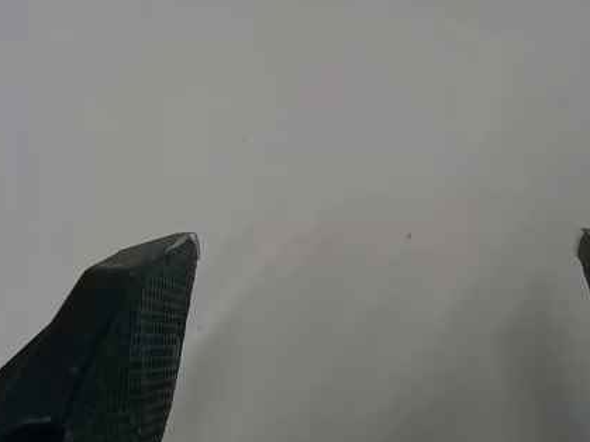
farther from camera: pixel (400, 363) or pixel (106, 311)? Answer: Pixel (400, 363)
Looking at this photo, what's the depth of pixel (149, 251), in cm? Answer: 8.9 cm
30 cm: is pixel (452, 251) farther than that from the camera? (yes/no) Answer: No
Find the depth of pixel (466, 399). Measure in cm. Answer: 12.5 cm
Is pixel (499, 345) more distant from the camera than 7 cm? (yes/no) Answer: Yes
